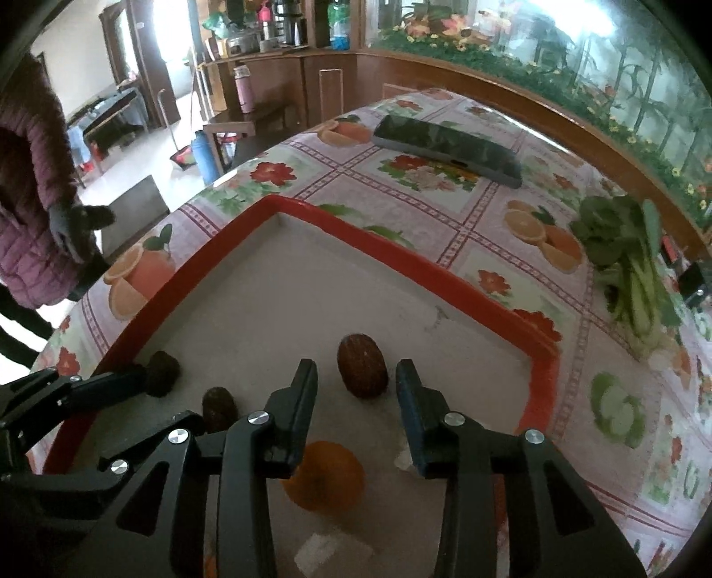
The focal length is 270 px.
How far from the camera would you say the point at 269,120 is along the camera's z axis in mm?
1013

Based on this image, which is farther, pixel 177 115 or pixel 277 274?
pixel 177 115

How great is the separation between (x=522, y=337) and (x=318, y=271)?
12.3 centimetres

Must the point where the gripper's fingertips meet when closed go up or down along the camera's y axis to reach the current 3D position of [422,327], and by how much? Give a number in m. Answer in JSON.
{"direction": "up", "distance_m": 0.019}

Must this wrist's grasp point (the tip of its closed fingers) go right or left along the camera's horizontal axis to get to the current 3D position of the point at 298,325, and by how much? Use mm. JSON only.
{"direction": "left", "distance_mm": 31}

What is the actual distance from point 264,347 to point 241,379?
2.2 centimetres

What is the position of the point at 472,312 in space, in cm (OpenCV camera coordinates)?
(6.3, 0.8, 13.6)

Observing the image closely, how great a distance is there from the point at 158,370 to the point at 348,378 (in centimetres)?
10.3

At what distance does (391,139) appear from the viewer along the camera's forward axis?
243 mm

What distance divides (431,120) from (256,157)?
22.4 cm

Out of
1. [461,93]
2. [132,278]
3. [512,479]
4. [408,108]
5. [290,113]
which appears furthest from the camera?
[290,113]

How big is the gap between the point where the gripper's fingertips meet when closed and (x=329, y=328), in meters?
0.030

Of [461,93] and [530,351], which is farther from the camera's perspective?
[461,93]

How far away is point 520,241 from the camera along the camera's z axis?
0.189 m

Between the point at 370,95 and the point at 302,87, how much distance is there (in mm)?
310

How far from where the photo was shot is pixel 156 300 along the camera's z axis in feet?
0.416

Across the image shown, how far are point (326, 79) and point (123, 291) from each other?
1.253m

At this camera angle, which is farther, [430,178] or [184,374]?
[430,178]

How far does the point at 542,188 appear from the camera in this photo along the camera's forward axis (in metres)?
0.233

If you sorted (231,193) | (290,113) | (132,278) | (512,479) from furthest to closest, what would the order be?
(290,113) → (231,193) → (132,278) → (512,479)

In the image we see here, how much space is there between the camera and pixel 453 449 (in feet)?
0.222

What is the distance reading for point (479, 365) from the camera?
135 millimetres

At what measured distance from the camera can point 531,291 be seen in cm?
16.4

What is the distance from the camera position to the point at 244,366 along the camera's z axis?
134mm

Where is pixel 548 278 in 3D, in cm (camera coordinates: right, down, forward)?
(14.9, -1.4, 17.0)

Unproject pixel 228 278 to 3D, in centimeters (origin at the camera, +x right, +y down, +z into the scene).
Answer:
(-8.0, -1.2, 16.3)

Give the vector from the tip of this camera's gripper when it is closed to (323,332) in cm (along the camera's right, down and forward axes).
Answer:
(-1.7, -1.7, 1.6)
